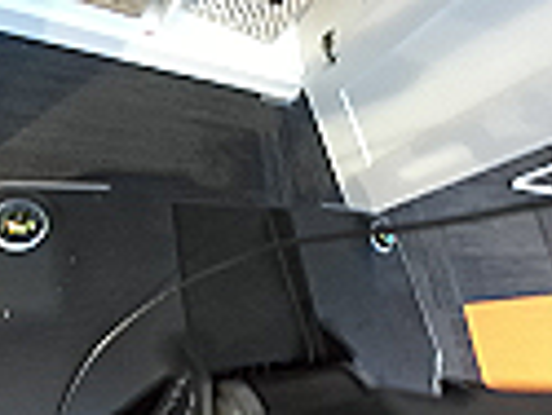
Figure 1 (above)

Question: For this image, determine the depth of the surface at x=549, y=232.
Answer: 1576 millimetres

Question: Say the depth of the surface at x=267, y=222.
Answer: 635 millimetres

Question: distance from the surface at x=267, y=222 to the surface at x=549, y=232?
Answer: 1405 millimetres

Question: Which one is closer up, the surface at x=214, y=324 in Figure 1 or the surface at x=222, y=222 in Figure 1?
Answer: the surface at x=214, y=324 in Figure 1

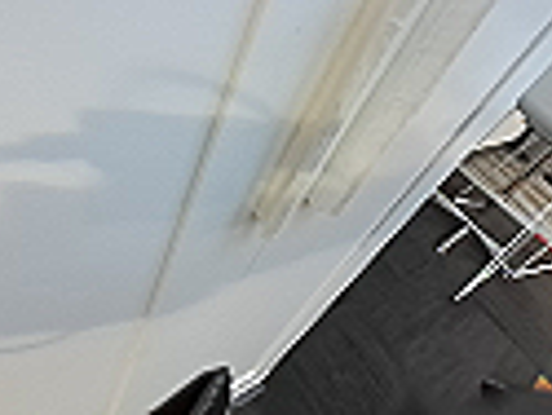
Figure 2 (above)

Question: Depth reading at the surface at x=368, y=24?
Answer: 223 millimetres

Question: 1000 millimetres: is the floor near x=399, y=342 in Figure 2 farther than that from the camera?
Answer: yep

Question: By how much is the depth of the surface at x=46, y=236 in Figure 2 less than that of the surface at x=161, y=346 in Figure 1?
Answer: 180 millimetres

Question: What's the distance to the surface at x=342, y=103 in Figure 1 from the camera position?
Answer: 964 millimetres

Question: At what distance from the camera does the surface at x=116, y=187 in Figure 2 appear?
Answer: 238 millimetres

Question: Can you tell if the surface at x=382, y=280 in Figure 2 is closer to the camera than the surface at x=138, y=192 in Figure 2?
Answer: nope

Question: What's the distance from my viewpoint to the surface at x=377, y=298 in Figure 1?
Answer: 632 millimetres

